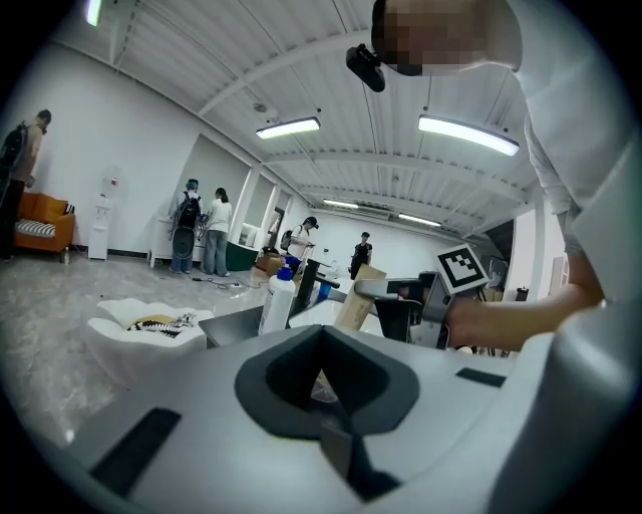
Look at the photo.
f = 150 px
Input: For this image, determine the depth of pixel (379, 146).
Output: Around 204.4cm
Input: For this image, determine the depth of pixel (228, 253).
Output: Around 276.4cm
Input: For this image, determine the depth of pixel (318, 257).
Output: Around 486.7cm
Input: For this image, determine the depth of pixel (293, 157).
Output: Around 290.5cm
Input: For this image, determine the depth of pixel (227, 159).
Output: Around 264.9cm
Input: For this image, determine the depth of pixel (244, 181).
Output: Around 325.3cm
